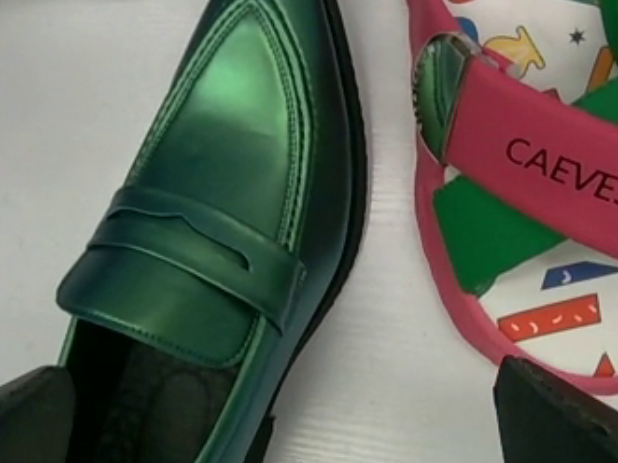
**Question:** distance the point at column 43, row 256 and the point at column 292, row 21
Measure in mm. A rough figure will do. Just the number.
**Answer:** 189

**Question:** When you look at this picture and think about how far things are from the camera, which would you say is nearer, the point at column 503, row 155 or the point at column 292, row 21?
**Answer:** point at column 503, row 155

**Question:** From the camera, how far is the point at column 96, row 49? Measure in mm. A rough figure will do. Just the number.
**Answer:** 397

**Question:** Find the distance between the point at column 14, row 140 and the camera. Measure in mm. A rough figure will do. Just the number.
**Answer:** 407

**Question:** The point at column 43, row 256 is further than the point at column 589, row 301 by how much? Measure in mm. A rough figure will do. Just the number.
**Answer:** 101

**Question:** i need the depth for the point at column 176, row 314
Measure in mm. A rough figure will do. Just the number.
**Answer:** 288

